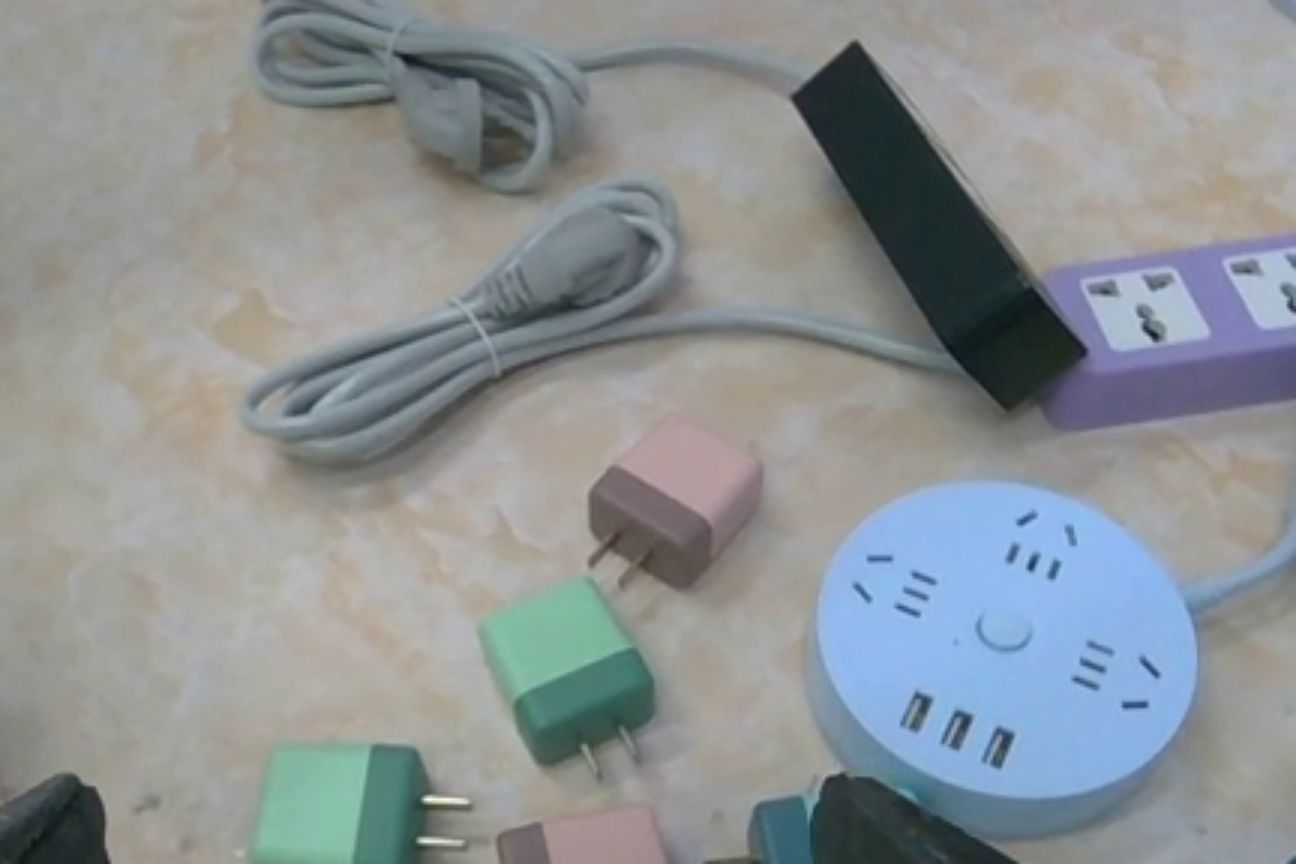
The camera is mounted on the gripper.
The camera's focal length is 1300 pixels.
Question: If this image had been mistakenly mirrored left-to-right, on which side of the purple power strip at [1228, 325] would the green plug at [568, 664] appear, right or left?
Answer: right

Question: Suppose a fan blew on the purple power strip at [1228, 325] from the side that faces away from the centre of the picture. Which way would it get pushed, right or left?
Answer: left

